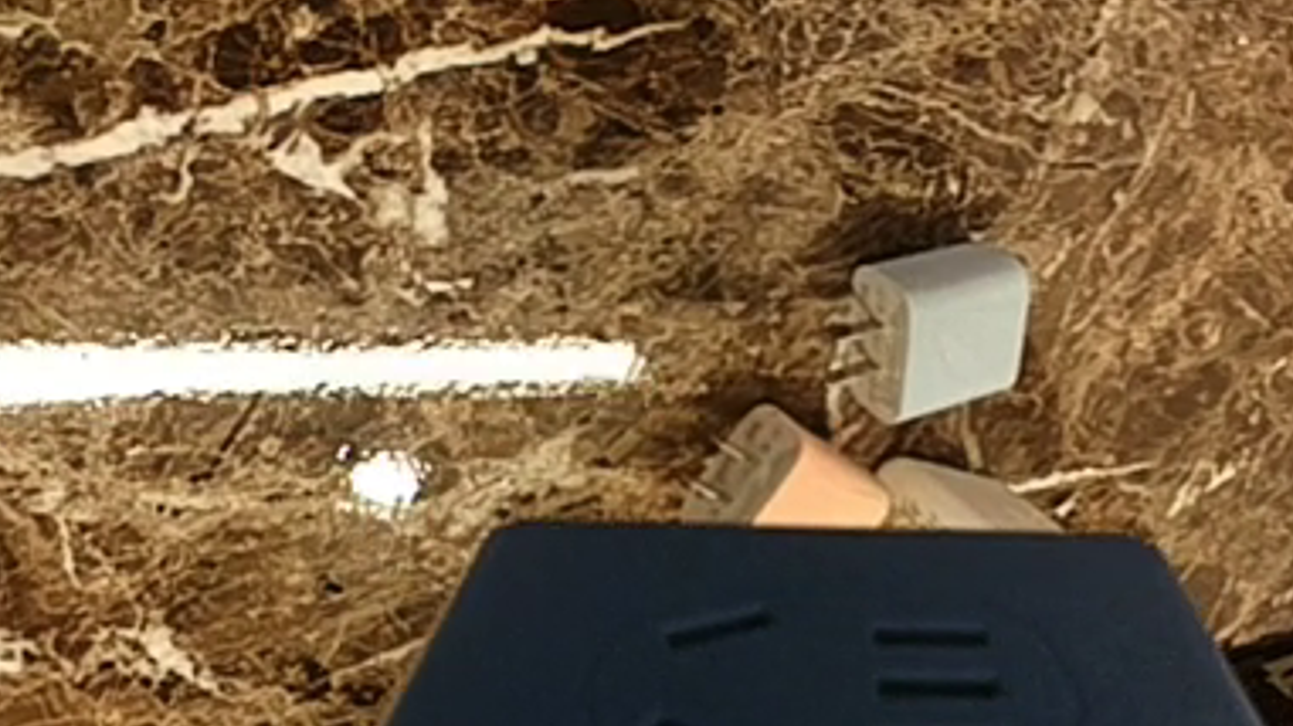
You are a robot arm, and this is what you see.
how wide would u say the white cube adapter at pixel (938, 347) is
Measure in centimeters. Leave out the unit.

5.4

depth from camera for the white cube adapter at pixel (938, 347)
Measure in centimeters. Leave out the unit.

30.6

